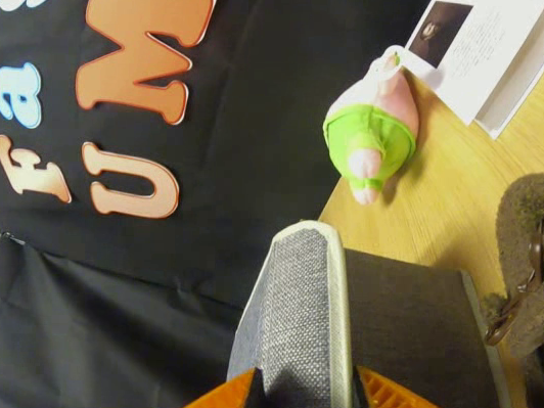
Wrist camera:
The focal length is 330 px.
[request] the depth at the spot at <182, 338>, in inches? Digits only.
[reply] 39.9
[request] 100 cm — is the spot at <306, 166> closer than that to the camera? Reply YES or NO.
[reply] YES
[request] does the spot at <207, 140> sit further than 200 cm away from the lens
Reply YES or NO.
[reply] NO
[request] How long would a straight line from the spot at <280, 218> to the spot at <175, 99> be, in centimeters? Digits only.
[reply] 44.5
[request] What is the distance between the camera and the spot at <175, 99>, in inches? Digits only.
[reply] 27.5
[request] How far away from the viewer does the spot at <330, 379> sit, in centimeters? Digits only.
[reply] 11.0
